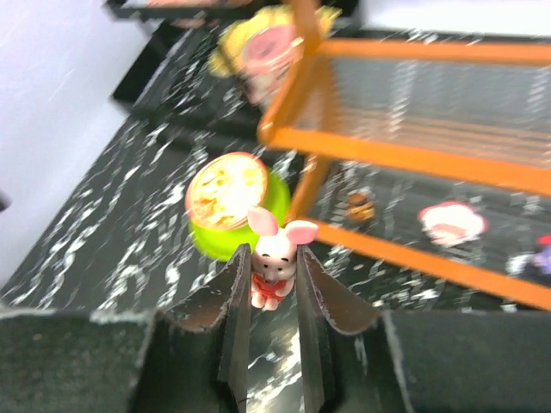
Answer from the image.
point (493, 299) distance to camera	35.2 cm
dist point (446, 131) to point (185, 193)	40.1 cm
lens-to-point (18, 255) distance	62.7 cm
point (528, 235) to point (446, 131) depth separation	7.2 cm
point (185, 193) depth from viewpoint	55.6 cm
